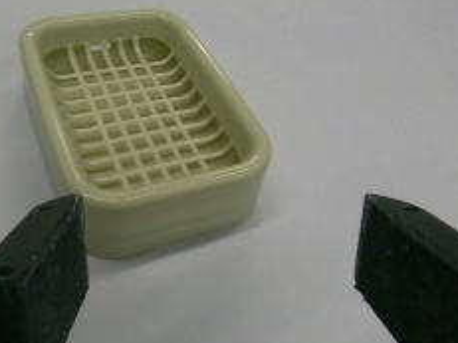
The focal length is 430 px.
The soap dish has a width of 8.7 centimeters.
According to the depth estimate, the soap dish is 19.8 centimeters from the camera.
